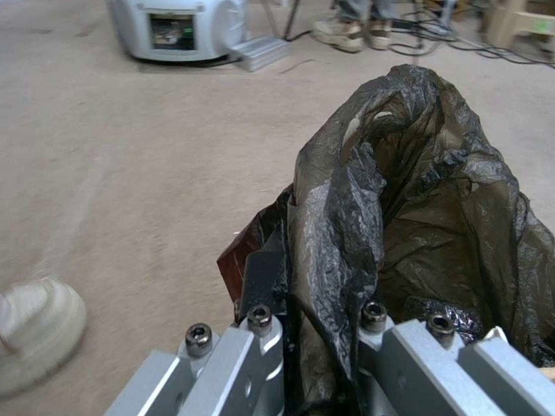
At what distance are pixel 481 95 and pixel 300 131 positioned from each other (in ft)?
2.706

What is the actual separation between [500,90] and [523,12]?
0.528 meters

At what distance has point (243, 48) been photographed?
3.902 ft

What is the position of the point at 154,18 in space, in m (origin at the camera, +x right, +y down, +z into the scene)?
(-0.377, -0.436, 0.986)

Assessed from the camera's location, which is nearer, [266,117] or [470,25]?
[266,117]

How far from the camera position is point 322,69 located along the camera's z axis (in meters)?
1.177

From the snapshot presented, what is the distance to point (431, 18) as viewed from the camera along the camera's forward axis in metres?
1.810

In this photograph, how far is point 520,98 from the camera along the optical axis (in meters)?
1.242

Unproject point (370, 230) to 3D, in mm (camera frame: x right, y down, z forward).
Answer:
(34, 6, 119)

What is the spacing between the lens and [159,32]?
100.6 centimetres

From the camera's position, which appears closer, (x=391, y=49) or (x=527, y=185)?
(x=527, y=185)

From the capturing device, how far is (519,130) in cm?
107.8

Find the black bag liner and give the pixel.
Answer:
(421, 196)

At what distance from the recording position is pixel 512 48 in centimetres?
162.8

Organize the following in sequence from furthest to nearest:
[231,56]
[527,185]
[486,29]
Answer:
[486,29], [231,56], [527,185]

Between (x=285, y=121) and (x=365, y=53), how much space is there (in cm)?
63.7

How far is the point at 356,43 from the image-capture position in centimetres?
136.9

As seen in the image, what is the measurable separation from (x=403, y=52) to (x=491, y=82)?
1.219 feet
